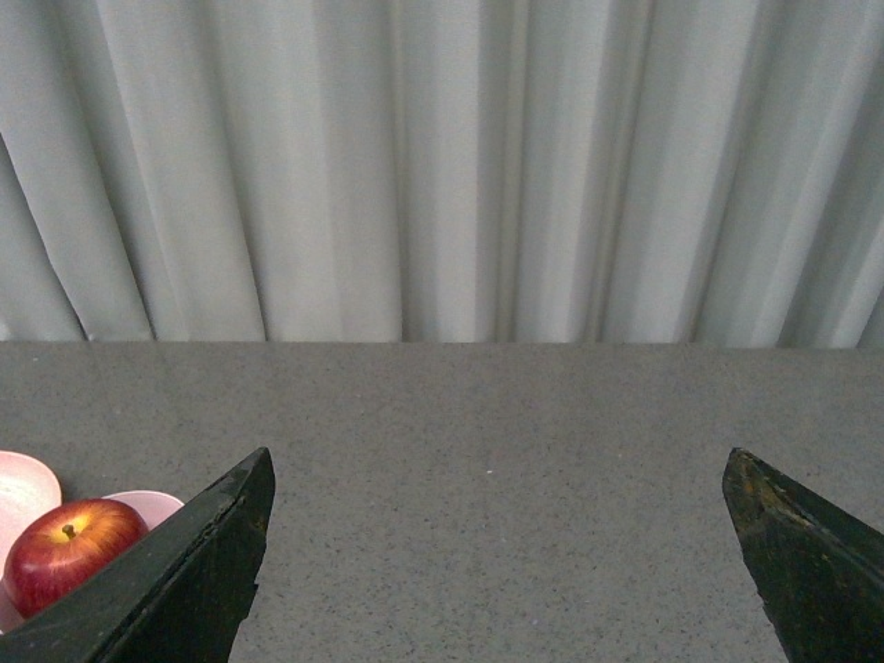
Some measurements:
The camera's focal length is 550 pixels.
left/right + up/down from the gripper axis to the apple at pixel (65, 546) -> left by 9.3 in and down by 8.0 in
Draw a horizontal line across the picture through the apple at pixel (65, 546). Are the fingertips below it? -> no
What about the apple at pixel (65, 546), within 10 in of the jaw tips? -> no
